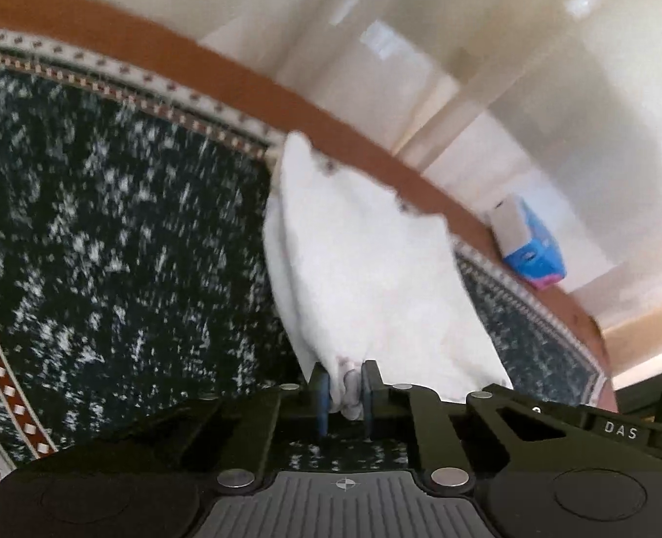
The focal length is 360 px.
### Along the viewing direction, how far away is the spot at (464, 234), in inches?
17.5 inches

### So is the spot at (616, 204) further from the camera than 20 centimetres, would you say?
Yes

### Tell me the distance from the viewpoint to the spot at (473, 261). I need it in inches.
16.4 inches

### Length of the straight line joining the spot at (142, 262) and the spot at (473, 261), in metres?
0.361 metres

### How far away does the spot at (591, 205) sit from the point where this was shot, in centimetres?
47.7 centimetres

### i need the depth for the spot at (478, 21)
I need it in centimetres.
27.4 centimetres

